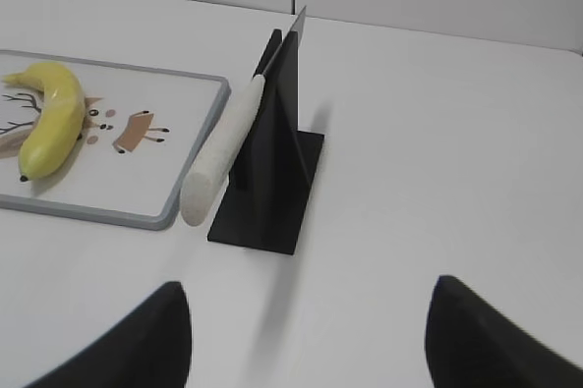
Query: how far do the fingers have to go forward to get to the knife handle at x=214, y=159
(1) 17.4 centimetres (2) 26.5 centimetres
Result: 1
Query: Give me the fingertip distance to the black knife stand at x=271, y=174.
(1) 29.9 centimetres (2) 8.0 centimetres (3) 15.5 centimetres
Result: 1
Query: Going 70 centimetres along the direction the fingers point: short of the banana at x=51, y=141 still?
(1) Yes (2) No
Result: 2
